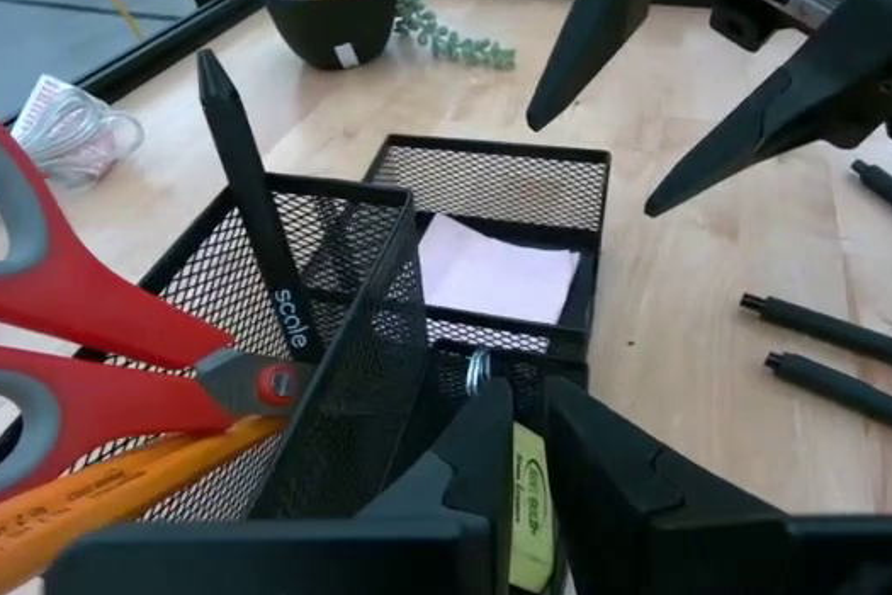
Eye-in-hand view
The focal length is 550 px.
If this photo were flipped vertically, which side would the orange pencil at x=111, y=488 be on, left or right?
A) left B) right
A
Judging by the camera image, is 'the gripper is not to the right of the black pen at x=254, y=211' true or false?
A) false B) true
A
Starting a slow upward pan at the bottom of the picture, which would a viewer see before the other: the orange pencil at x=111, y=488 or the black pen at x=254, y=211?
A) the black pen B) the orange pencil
B
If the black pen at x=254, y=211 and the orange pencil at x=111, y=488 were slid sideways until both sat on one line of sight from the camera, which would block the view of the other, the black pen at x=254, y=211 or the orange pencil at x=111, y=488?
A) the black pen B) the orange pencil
B
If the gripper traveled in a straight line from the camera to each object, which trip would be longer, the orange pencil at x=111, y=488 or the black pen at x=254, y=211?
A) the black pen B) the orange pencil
A
